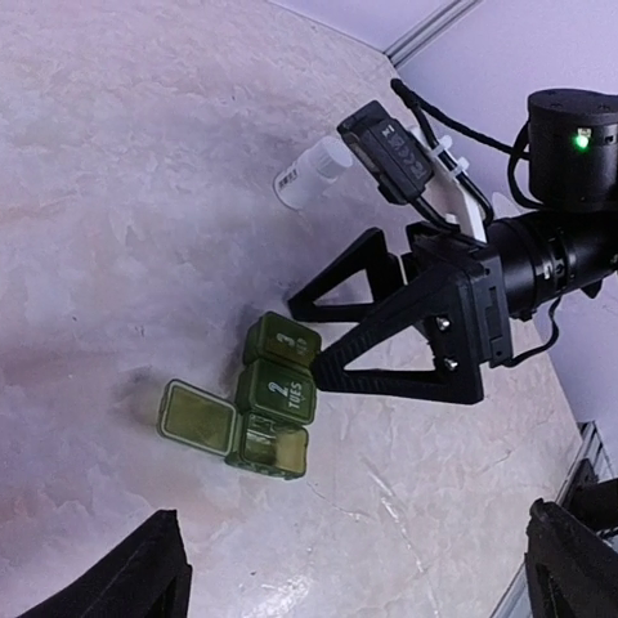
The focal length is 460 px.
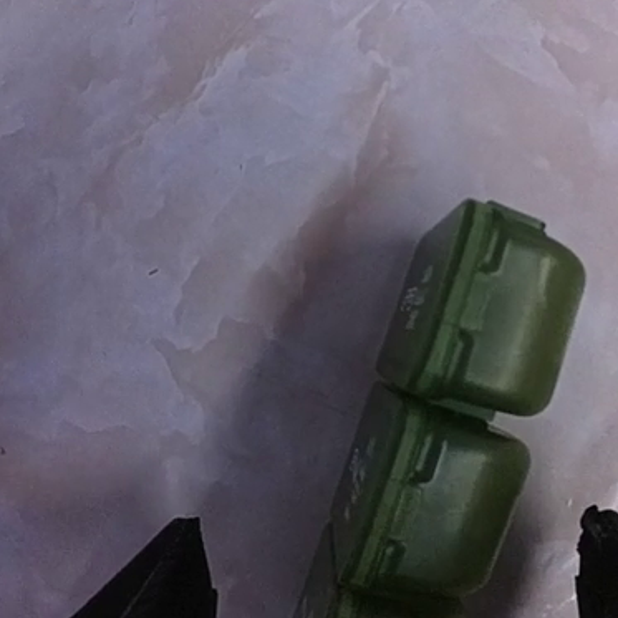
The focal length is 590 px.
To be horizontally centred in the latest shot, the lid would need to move left.
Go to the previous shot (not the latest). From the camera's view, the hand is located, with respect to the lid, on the right.
